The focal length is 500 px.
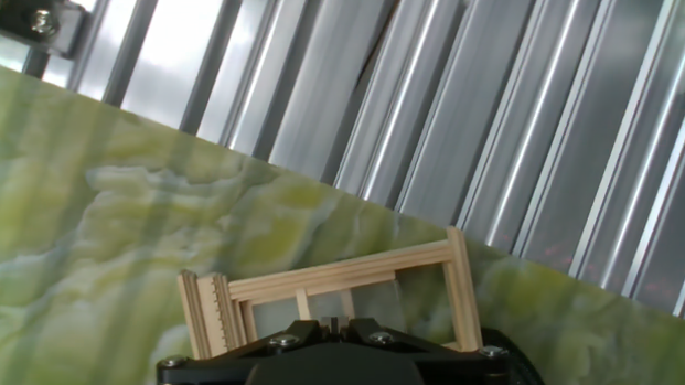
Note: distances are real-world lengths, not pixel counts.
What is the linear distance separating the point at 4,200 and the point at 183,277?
100mm

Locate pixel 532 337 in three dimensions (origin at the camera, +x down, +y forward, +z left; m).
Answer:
(0.086, 0.300, -0.114)

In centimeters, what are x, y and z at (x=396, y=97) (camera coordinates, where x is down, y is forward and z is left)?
(-5.4, 28.2, -3.1)

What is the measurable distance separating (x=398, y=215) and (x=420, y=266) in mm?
32

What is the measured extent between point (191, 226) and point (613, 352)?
26.4cm

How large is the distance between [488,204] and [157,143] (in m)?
0.189

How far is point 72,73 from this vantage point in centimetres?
25.5

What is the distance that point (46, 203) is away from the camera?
0.839ft

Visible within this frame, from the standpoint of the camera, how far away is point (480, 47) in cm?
28.7

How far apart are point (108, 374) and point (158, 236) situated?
0.077m

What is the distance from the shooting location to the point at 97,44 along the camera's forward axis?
0.256 meters

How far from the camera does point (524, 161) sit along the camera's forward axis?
0.296 metres

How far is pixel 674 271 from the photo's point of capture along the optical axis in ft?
1.034

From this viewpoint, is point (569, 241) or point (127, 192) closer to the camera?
point (127, 192)

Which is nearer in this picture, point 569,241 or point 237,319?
point 237,319

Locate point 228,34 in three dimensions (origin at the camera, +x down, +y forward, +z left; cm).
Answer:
(-8.4, 26.6, 6.1)

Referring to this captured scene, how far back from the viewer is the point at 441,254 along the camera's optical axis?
0.266 meters

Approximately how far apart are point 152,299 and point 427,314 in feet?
0.499

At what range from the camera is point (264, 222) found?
0.894 feet

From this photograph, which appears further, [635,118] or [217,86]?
[635,118]

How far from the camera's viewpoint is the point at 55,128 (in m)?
0.254
